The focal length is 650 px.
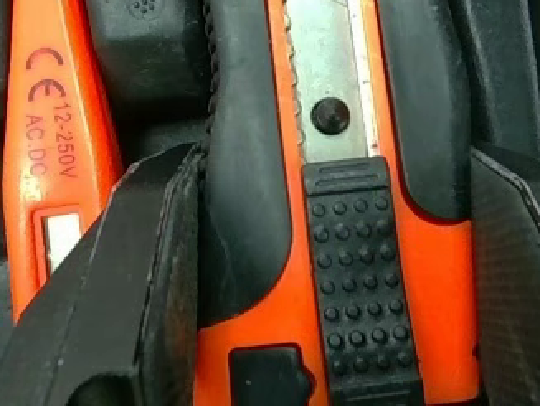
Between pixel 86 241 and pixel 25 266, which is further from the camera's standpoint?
pixel 25 266

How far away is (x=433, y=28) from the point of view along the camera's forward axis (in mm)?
88

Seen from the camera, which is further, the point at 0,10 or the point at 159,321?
the point at 0,10

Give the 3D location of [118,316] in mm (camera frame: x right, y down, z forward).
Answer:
(-14, 10, 61)

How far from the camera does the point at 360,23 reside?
0.088 meters

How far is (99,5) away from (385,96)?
0.152 ft

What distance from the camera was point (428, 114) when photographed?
86mm

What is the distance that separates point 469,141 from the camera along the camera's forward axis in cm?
8.8

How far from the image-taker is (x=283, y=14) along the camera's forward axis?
0.089 meters

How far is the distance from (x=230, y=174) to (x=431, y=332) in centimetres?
3.3

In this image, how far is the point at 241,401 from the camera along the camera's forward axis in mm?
84

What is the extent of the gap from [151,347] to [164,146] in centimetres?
5.5

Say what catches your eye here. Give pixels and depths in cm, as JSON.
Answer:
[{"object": "orange utility knife", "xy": [334, 78], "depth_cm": 8.7}]

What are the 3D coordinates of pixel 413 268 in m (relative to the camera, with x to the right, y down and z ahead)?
(0.019, 0.008, 0.085)

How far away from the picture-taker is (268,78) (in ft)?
0.286

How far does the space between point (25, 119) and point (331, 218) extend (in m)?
0.049

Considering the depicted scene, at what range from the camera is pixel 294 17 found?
89mm
